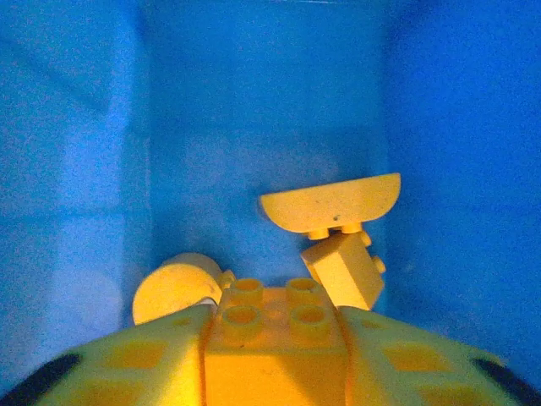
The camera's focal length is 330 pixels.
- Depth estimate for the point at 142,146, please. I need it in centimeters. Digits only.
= 16.8
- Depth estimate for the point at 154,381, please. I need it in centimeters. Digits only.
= 5.5
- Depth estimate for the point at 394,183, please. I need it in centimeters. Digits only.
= 15.7
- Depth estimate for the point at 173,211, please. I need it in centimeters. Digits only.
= 17.0
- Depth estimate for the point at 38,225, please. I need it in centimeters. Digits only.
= 10.5
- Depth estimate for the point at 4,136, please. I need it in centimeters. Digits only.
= 9.1
